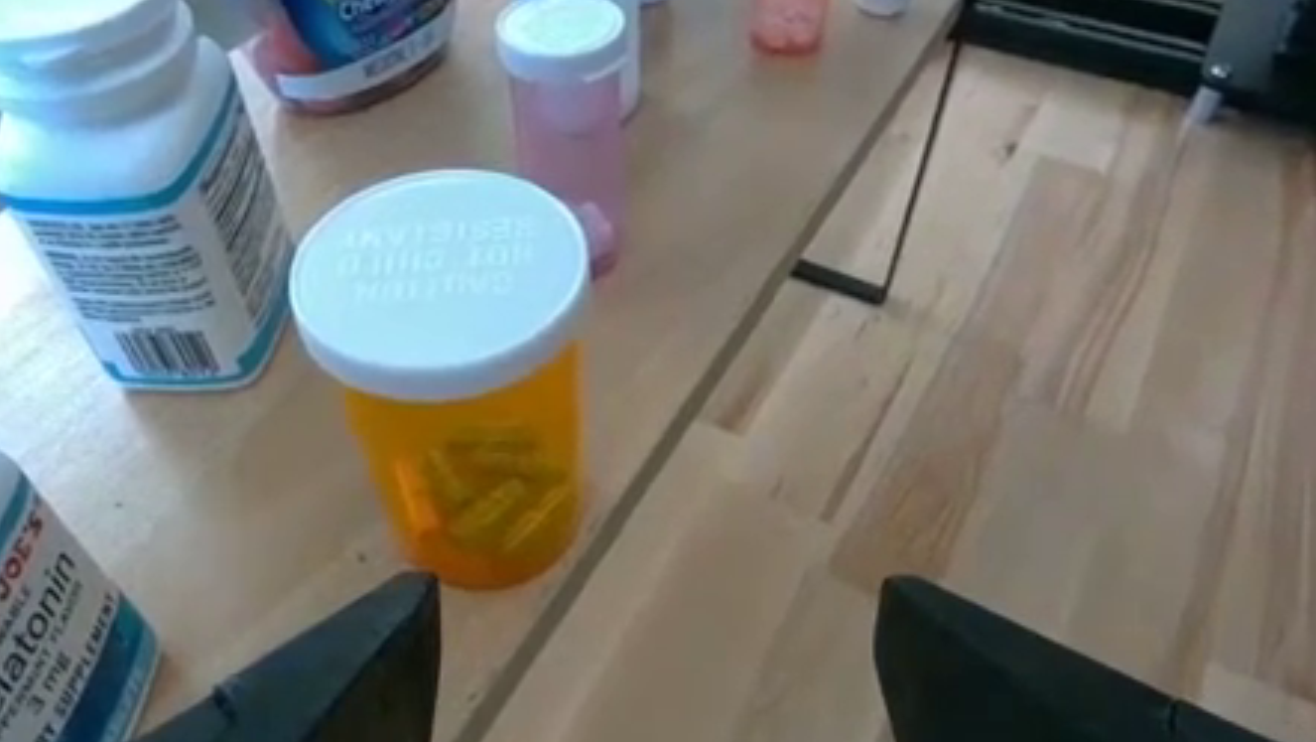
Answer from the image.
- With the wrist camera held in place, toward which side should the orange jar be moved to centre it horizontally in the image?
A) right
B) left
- A
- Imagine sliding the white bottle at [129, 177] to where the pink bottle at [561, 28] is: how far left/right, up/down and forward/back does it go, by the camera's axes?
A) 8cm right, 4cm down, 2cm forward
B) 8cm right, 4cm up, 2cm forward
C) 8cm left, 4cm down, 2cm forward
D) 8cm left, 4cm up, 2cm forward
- B
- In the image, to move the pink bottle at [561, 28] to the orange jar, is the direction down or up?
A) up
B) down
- B
